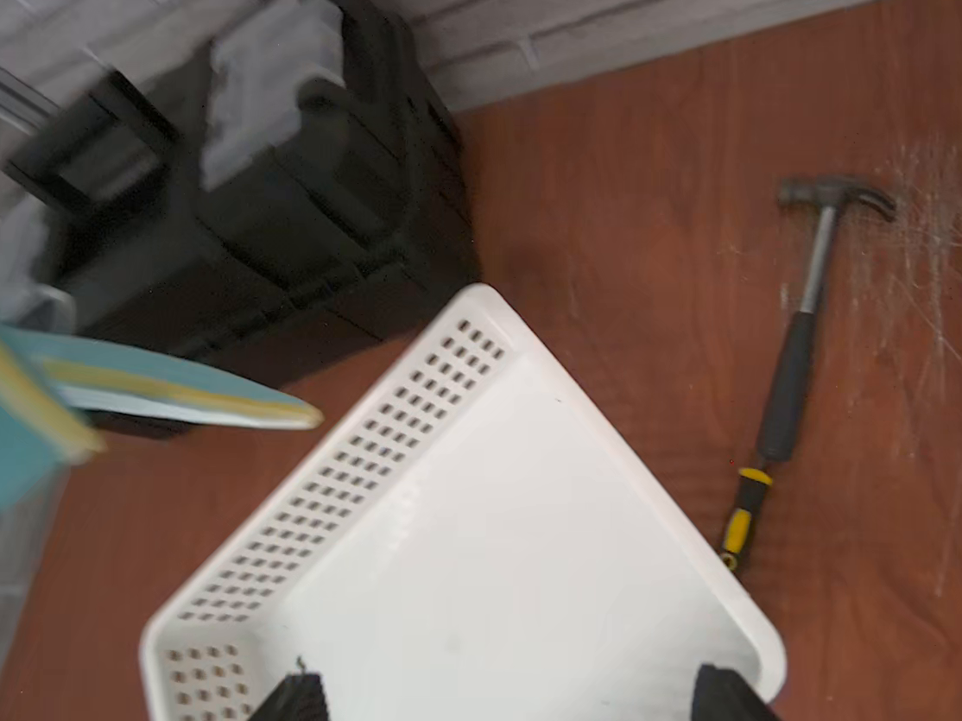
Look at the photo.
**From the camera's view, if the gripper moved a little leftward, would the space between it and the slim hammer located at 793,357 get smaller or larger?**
larger

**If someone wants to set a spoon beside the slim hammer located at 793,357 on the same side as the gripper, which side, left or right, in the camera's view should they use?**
left

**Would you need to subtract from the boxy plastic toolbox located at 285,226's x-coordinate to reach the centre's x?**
no

